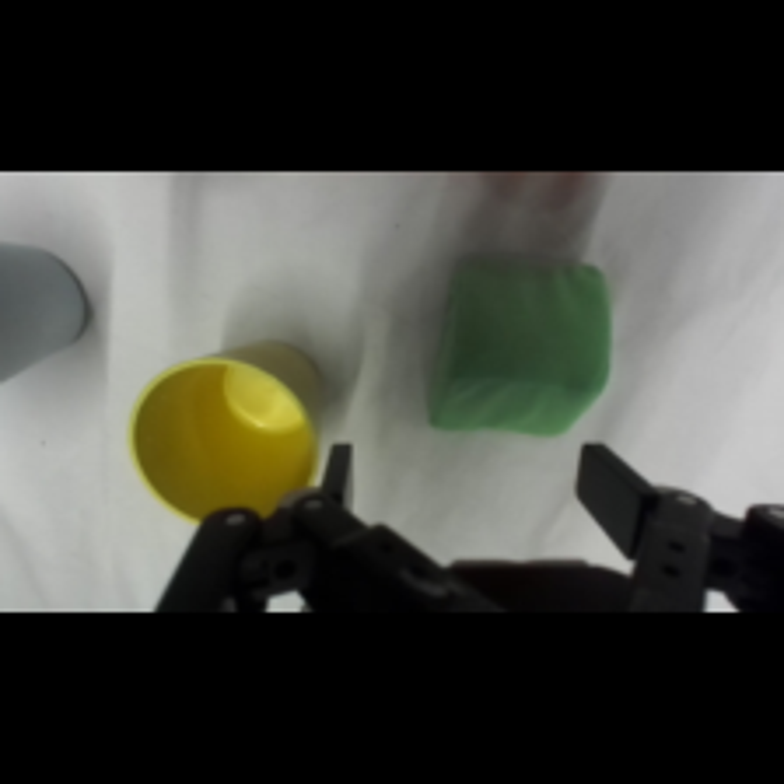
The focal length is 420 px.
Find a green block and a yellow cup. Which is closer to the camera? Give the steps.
Green block: pixel (519, 344), depth: about 20.1 cm
Yellow cup: pixel (218, 435), depth: about 23.5 cm
Comparison: 20.1 < 23.5
Closer to the camera: green block
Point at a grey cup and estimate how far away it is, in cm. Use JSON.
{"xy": [36, 306], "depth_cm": 20.1}
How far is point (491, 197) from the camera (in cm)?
21.9
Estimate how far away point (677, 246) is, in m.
0.23
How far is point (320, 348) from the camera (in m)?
0.24
